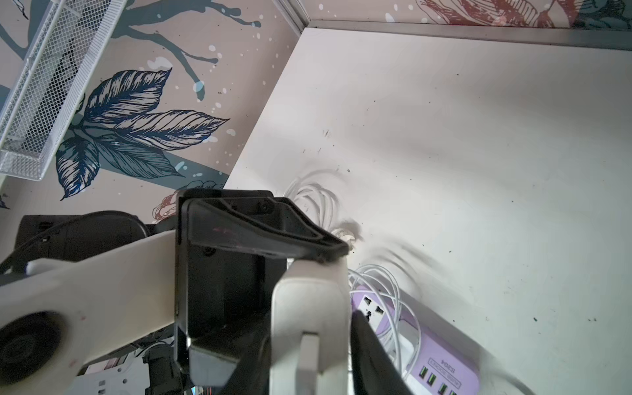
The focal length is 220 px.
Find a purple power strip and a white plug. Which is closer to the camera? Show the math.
Purple power strip: at (441, 362), depth ≈ 25.4 cm
White plug: at (308, 297), depth ≈ 7.4 cm
Compare the depths: 7.4 < 25.4
Answer: white plug
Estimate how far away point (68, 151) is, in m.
0.43
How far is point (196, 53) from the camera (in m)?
0.50
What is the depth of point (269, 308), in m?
0.15
